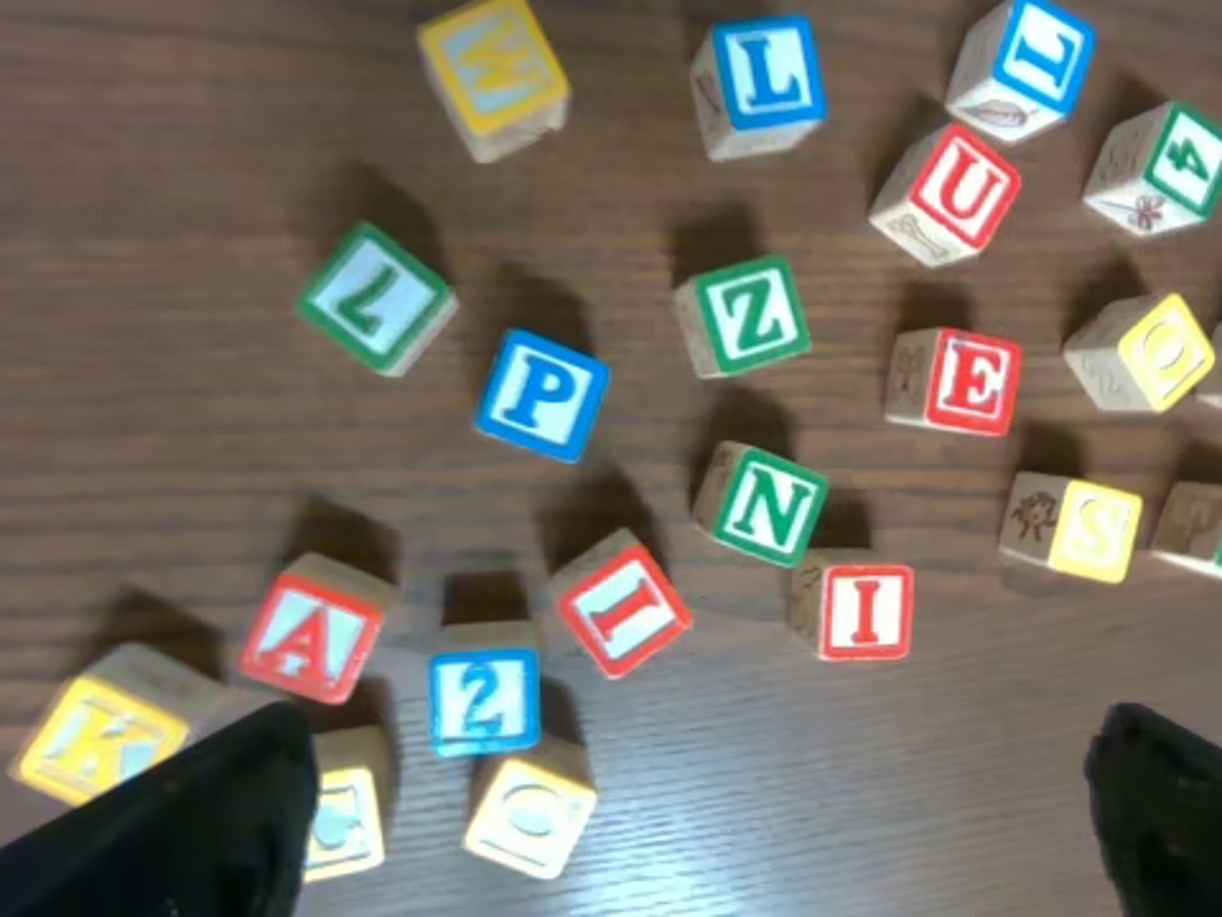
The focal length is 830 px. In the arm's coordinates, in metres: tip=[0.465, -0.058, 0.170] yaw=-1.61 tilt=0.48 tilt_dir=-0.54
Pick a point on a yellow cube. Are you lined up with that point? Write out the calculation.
Yellow cube: pixel (533, 798)
Spot straight below the gripper: (561, 543)
Offset right in the picture ≈ -0.010 m
Offset up in the picture ≈ -0.069 m
Picture right, in the arm's axes = (cos(yaw), sin(yaw)) = (cos(-1.61), sin(-1.61)) = (-0.039, -0.999)
Picture up, in the arm's axes = (-sin(yaw), cos(yaw)) = (0.999, -0.039)
Move = offset right * picture right + offset up * picture up = -0.010 * (-0.039, -0.999) + (-0.069) * (0.999, -0.039) = (-0.069, 0.013) m
Goal = tip + move = (0.465, -0.058) + (-0.069, 0.013) = (0.396, -0.045) m
Length of the move = sqrt((-0.069)^2 + 0.013^2) = 0.070 m
Lined up (within 0.02 m)? 0.070 >= 0.02, so no
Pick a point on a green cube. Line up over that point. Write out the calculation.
Green cube: pixel (380, 304)
Spot straight below the gripper: (561, 543)
Offset right in the picture ≈ -0.051 m
Offset up in the picture ≈ 0.070 m
Picture right, in the arm's axes = (cos(yaw), sin(yaw)) = (cos(-1.61), sin(-1.61)) = (-0.039, -0.999)
Picture up, in the arm's axes = (-sin(yaw), cos(yaw)) = (0.999, -0.039)
Move = offset right * picture right + offset up * picture up = -0.051 * (-0.039, -0.999) + 0.070 * (0.999, -0.039) = (0.072, 0.048) m
Goal = tip + move = (0.465, -0.058) + (0.072, 0.048) = (0.537, -0.010) m
Length of the move = sqrt(0.072^2 + 0.048^2) = 0.087 m
Already lined up (within 0.02 m)? 0.087 >= 0.02, so no
